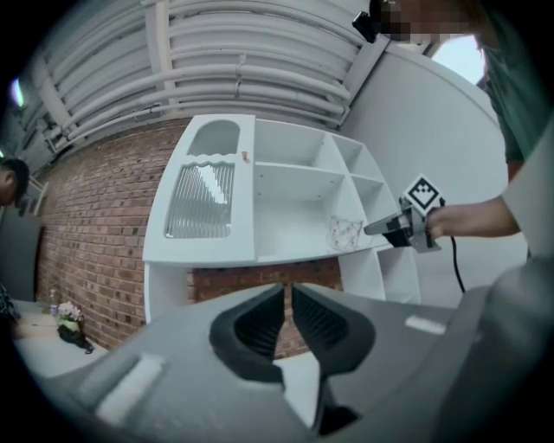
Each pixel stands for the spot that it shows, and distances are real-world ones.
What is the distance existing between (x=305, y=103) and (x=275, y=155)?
2.562 feet

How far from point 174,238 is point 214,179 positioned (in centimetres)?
21.1

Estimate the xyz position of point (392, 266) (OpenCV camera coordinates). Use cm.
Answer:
(63.2, 27.8, 59.1)

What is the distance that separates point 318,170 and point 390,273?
2.340 ft

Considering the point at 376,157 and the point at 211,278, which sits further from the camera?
the point at 376,157

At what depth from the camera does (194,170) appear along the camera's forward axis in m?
0.377

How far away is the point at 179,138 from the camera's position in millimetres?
826

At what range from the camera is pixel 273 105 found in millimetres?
1034

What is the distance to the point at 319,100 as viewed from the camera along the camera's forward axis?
98.7 centimetres

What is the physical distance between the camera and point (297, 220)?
26.52 inches

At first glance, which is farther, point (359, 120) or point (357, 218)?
point (359, 120)

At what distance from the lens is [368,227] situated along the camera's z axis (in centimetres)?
28.8

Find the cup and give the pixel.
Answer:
(344,233)

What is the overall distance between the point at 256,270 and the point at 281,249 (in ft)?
0.534

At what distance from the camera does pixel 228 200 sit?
35.9 cm

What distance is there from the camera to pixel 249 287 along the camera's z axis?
1.845 feet

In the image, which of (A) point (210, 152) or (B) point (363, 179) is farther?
(B) point (363, 179)

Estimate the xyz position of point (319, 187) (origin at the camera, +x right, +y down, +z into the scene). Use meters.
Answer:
(0.191, -0.159, 0.640)
